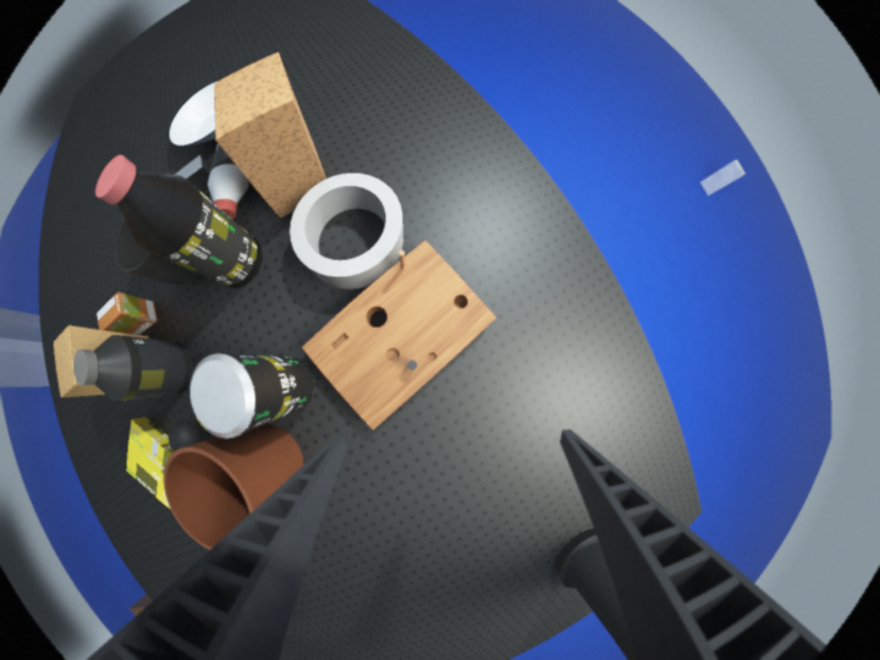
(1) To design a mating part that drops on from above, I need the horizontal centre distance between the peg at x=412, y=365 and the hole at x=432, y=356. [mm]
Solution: 19 mm
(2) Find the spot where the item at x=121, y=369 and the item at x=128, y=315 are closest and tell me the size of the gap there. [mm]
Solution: 37 mm
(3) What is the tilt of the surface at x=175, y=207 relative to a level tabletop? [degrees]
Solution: 65 degrees
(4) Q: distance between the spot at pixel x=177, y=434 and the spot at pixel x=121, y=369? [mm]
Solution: 96 mm
